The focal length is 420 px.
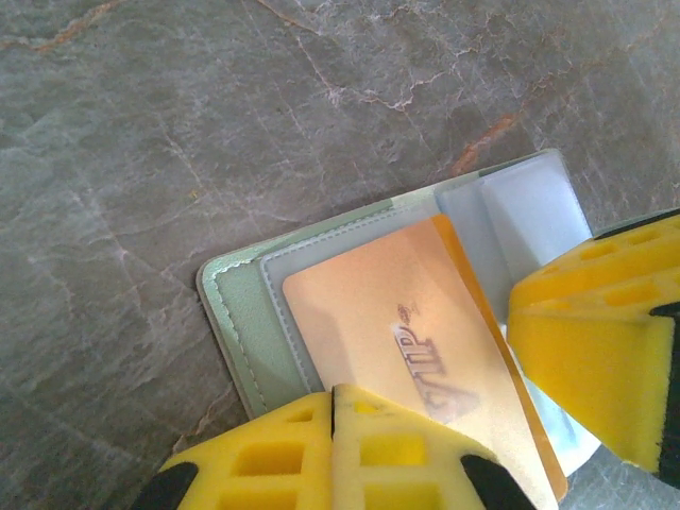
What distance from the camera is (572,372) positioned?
9.8cm

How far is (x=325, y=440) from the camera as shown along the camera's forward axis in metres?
0.069

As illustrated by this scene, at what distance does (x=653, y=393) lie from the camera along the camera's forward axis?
0.081 meters

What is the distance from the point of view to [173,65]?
0.098 meters

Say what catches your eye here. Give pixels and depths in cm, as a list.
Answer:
- green cover (239, 319): 9.2 cm
- gold card (404, 340): 10.8 cm

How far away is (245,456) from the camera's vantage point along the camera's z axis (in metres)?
0.069

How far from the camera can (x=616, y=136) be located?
0.224 meters

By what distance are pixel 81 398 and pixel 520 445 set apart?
4.26 inches

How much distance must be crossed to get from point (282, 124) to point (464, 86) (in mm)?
85

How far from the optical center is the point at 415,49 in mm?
147

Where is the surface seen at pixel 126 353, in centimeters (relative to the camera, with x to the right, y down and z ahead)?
(-4.0, 1.9, 8.0)

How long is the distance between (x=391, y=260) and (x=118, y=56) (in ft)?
0.265

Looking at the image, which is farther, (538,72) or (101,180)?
(538,72)

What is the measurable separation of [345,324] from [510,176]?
9.5cm

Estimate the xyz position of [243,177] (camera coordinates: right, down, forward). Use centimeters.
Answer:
(-2.2, -1.9, 10.1)

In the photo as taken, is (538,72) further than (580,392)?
Yes

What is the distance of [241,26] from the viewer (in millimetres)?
110

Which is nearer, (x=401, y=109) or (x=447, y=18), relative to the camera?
(x=401, y=109)
